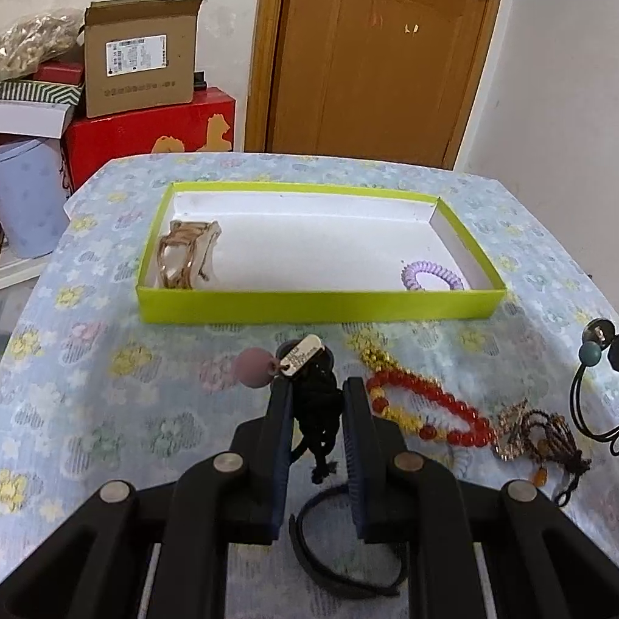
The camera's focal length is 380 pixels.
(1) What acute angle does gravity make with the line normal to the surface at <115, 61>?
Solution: 89°
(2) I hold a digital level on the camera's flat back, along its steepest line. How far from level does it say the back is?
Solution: 45°
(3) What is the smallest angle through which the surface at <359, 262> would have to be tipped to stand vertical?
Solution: 90°
